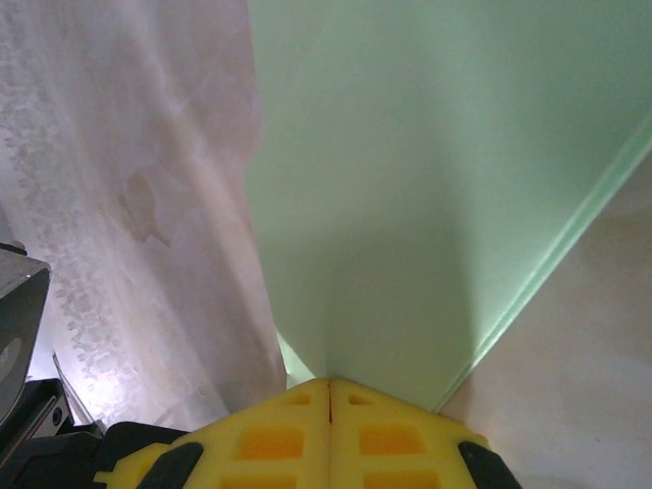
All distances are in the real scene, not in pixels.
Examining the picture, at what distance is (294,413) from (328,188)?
42 millimetres

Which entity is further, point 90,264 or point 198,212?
point 90,264

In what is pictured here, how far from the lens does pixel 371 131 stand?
65mm

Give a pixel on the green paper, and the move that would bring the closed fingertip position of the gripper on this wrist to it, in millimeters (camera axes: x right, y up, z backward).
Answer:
[408, 153], offset (12, 50, 32)

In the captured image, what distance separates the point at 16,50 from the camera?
0.222 metres

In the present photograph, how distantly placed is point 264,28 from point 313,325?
0.063 meters

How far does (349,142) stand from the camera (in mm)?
69

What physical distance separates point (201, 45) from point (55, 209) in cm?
24.5

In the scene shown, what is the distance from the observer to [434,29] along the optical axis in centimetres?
5.3

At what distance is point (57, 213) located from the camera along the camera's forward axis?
0.901 ft

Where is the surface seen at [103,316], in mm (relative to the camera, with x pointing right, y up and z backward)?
(-147, -44, -262)

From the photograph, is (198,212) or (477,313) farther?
(198,212)

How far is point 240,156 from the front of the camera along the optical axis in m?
0.094

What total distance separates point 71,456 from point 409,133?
12.0cm

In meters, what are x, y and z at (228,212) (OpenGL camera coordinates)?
(-0.026, 0.010, -0.106)

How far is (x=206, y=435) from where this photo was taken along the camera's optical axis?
0.066 metres

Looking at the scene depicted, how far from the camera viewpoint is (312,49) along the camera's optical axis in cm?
6.9

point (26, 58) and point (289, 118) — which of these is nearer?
point (289, 118)
